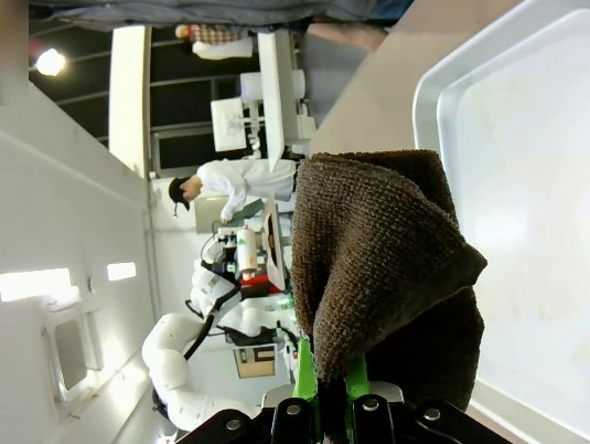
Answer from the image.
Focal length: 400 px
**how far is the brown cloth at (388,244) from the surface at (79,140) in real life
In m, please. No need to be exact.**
about 4.15 m

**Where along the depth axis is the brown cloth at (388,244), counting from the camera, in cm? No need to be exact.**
about 12 cm

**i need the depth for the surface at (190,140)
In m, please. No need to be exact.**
about 6.41 m

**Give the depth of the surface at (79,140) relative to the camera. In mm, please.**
about 3570 mm

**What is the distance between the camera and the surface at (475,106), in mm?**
about 367 mm

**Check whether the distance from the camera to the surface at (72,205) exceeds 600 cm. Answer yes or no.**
no

